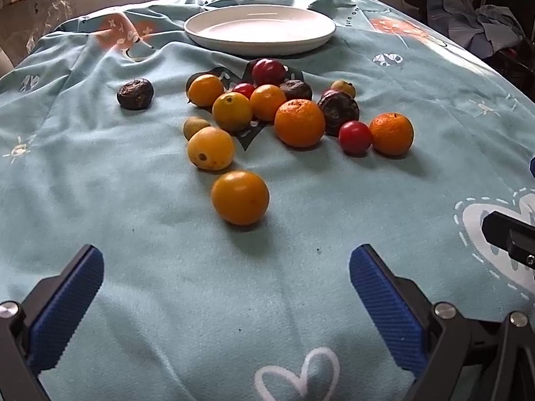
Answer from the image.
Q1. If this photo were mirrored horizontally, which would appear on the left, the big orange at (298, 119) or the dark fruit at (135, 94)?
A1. the big orange

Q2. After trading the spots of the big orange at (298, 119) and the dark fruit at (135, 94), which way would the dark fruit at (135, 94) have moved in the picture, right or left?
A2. right

